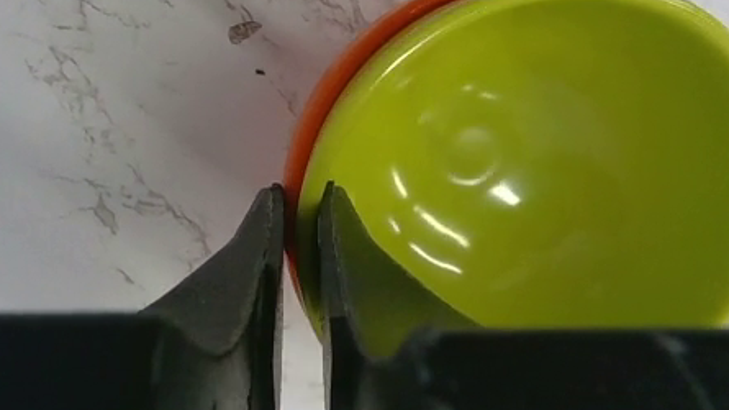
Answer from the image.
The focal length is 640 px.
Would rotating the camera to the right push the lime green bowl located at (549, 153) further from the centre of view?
no
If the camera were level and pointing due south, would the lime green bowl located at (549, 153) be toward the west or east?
west
